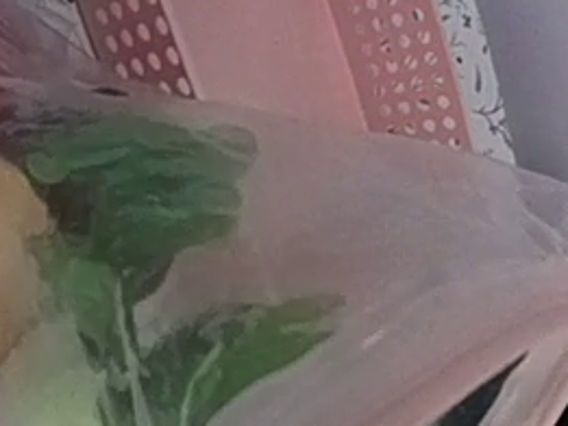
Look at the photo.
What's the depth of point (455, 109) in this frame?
0.474 m.

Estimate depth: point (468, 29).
0.641 m.

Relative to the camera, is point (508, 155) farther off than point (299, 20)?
Yes.

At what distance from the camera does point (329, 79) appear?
0.499 m.

